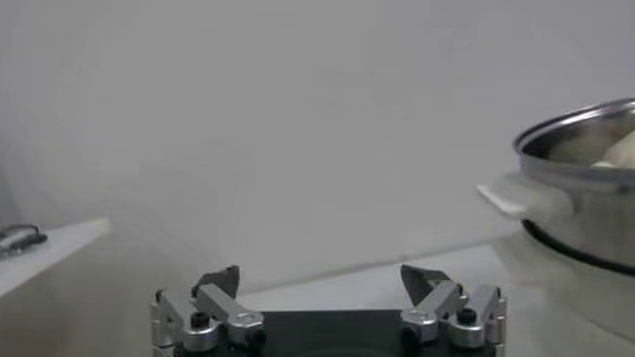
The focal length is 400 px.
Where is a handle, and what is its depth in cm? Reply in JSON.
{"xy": [525, 201], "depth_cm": 30.1}
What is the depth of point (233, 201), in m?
0.690
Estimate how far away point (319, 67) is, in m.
0.637
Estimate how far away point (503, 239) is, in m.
0.378
